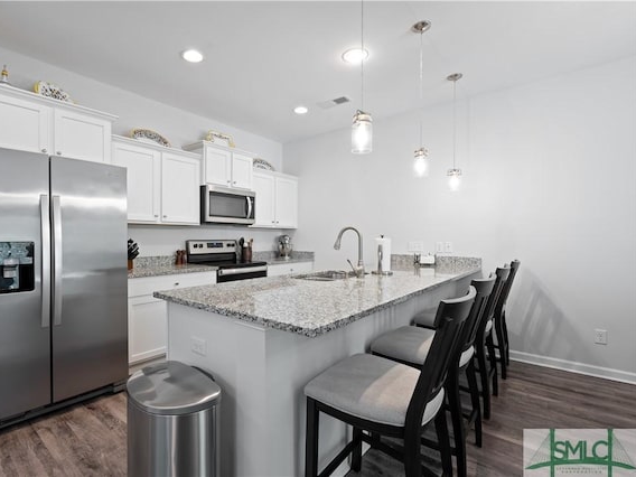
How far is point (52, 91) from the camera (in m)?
2.670
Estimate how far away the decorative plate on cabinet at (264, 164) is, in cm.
485.2
